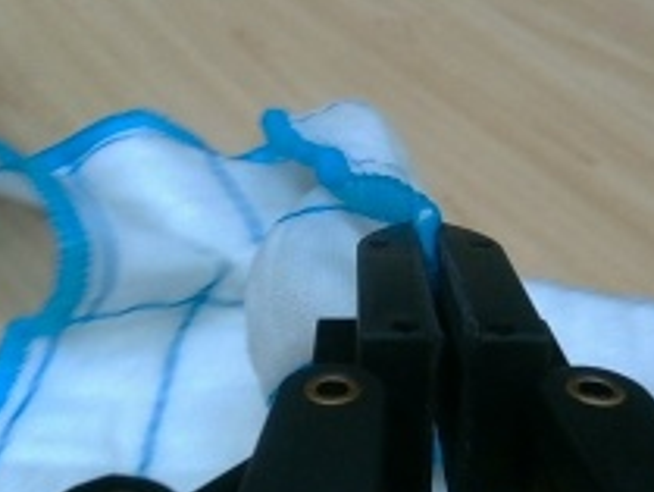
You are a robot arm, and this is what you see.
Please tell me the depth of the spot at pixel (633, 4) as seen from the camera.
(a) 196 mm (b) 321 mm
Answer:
b
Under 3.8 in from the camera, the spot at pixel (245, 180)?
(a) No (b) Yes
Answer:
a
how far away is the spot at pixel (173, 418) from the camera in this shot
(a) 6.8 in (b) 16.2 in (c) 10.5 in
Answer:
a
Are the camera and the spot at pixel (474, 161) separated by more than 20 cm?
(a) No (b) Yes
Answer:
b
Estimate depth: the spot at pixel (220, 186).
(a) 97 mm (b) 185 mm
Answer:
b
